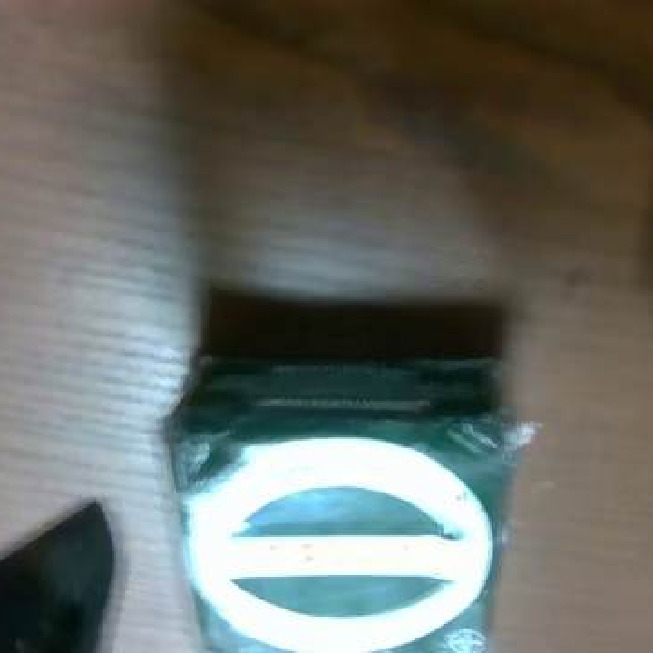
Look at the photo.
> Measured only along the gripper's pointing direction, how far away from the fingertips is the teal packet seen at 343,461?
about 1.0cm
